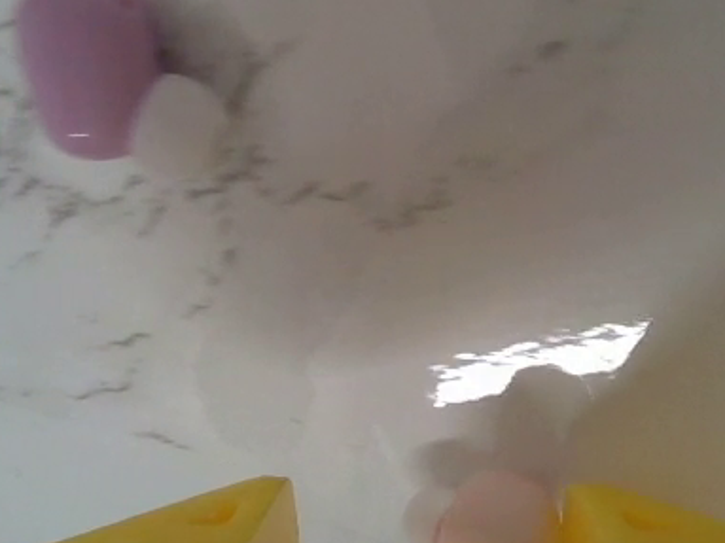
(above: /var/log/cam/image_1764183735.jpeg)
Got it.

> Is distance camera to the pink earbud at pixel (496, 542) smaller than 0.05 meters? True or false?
false
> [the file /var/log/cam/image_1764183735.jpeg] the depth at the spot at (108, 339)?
The camera is 0.127 meters from the spot at (108, 339).
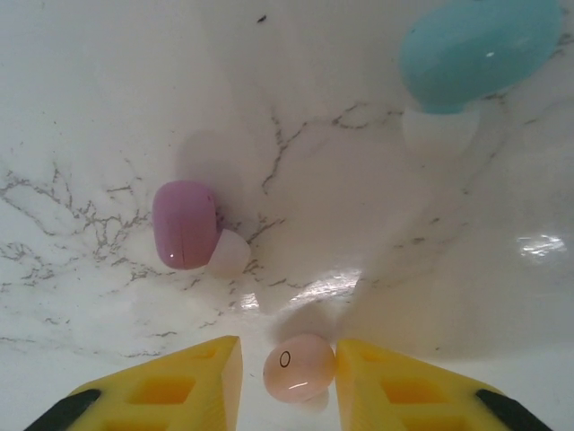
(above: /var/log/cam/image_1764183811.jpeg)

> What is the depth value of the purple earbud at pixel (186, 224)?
Around 0.077 meters.
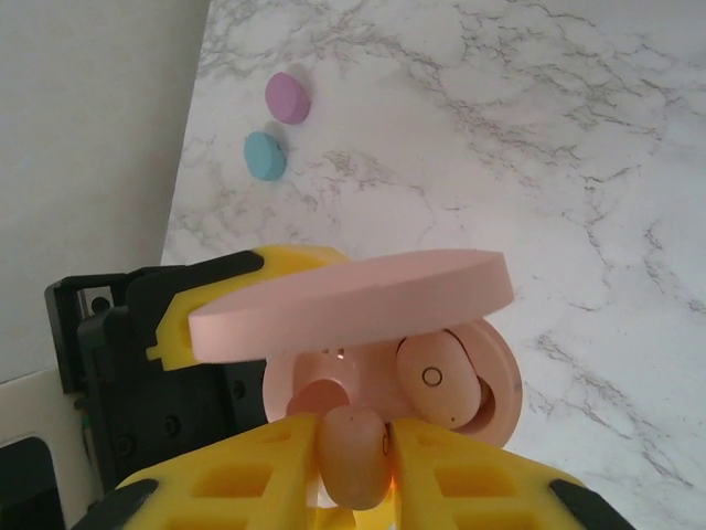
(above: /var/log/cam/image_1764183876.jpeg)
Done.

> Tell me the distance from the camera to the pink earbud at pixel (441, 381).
It's about 0.089 meters away.
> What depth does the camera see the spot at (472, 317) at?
The camera is 0.065 meters from the spot at (472, 317).
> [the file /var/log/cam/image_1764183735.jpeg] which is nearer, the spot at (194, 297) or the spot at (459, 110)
The spot at (459, 110) is in front.
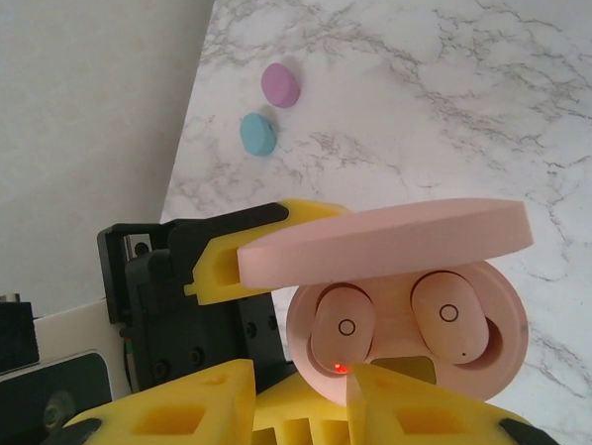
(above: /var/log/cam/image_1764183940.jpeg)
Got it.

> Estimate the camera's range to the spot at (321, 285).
The camera is 0.103 meters from the spot at (321, 285).
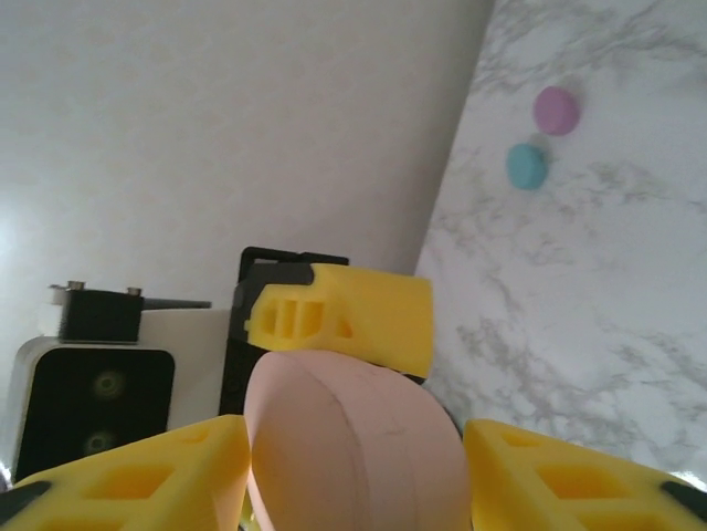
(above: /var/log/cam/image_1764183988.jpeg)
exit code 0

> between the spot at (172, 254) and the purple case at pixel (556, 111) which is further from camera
I'd go with the spot at (172, 254).
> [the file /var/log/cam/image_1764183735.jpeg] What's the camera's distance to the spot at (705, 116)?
That's 0.067 meters.
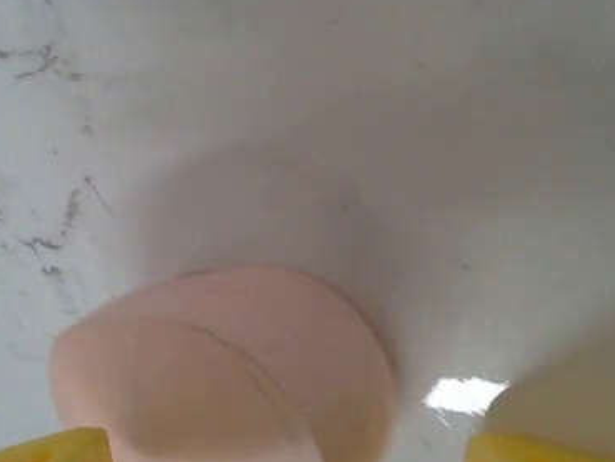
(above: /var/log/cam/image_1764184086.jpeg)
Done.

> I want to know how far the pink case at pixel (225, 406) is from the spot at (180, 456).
roughly 0.015 meters
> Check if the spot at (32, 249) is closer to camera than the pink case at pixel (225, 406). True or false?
false
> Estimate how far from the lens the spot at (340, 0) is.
Roughly 0.082 meters.
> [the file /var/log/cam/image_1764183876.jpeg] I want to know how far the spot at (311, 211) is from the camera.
About 0.476 meters.
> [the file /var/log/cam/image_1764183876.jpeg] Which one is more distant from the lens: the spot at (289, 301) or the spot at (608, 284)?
Farther: the spot at (608, 284)
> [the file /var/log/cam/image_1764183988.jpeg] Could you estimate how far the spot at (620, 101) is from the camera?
0.438 meters, roughly.
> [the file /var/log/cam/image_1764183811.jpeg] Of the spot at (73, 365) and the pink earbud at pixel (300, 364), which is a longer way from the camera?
I think the spot at (73, 365).
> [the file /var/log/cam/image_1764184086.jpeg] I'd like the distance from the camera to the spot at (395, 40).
Estimated at 0.080 meters.
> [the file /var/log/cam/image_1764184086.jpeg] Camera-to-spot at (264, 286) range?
The spot at (264, 286) sits about 0.097 meters away.
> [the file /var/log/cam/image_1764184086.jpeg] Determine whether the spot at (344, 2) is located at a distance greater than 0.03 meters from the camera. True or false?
true
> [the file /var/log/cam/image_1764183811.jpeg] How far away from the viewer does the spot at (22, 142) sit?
It's 0.094 meters away.
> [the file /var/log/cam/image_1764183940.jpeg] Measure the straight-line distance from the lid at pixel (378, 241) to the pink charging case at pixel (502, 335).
About 0.048 meters apart.
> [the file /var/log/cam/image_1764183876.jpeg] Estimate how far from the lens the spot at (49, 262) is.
Around 0.599 meters.
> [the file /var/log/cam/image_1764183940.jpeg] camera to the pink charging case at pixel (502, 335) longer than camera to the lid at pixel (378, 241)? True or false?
true
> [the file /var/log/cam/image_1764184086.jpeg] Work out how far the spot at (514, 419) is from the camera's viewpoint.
It's roughly 0.092 meters from the lens.
